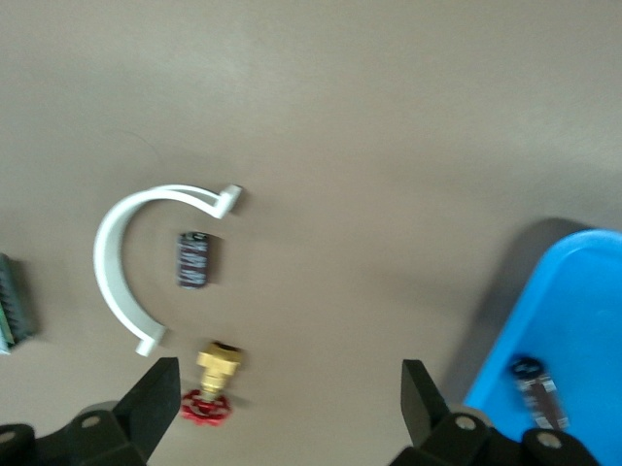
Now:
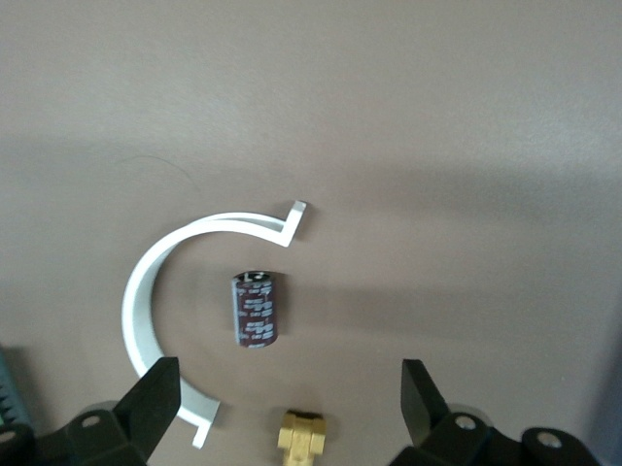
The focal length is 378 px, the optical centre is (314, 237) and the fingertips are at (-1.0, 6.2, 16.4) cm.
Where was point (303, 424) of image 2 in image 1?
[221, 352]
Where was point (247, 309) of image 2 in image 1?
[184, 259]
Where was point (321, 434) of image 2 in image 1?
[233, 362]
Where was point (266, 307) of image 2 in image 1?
[200, 261]
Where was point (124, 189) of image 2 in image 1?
[107, 154]
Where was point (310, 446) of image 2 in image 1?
[221, 367]
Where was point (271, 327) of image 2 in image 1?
[203, 276]
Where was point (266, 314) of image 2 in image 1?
[199, 266]
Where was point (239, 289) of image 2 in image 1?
[179, 244]
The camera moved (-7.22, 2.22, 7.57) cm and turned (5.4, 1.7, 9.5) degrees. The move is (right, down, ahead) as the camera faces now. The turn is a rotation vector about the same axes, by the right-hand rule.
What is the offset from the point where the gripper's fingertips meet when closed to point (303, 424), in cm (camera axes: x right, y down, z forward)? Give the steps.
Match in image 1: (221, 352)
Lens distortion: small
Without the rotation = (221, 352) rotated by (-5.4, -1.7, -9.5) degrees = (230, 409)
Parallax in x = 230 − 303 = -73 px
Pixels from centre = 230 − 314 = -84 px
Depth = (focal length × move right − pixels from centre × move ahead) ÷ parallax = (378 × (-7.22) − (-84) × 7.57) ÷ (-73) = (-2729.16 − (-635.88)) ÷ (-73) = -2093.28 ÷ (-73) = 28.7 cm
Right of the camera ≈ -0.8 cm
Down from the camera ≈ 14.3 cm
Offset = (right, down, depth) − fingertips = (-0.8, 14.3, 28.7) − (-1.0, 6.2, 16.4) = (0.2, 8.1, 12.3) cm
Between the fingers? no
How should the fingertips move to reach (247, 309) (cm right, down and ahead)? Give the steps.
Match in image 1: (184, 259)
Lens distortion: small
Without the rotation = (184, 259) rotated by (-5.4, -1.7, -9.5) degrees = (178, 318)
Parallax in x = 178 − 247 = -69 px
Pixels from centre = 178 − 314 = -136 px
Depth = (focal length × move right − pixels from centre × move ahead) ÷ parallax = (378 × (-7.22) − (-136) × 7.57) ÷ (-69) = (-2729.16 − (-1029.52)) ÷ (-69) = -1699.64 ÷ (-69) = 24.6 cm
Right of the camera = (x − centre x) × depth ÷ focal length = (247 − 314) × 24.6 ÷ 378 = -4.4 cm
Down from the camera = (y − centre y) × depth ÷ focal length = (309 − 237) × 24.6 ÷ 378 = 4.7 cm
Offset = (right, down, depth) − fingertips = (-4.4, 4.7, 24.6) − (-1.0, 6.2, 16.4) = (-3.4, -1.5, 8.2) cm
Between the fingers? no
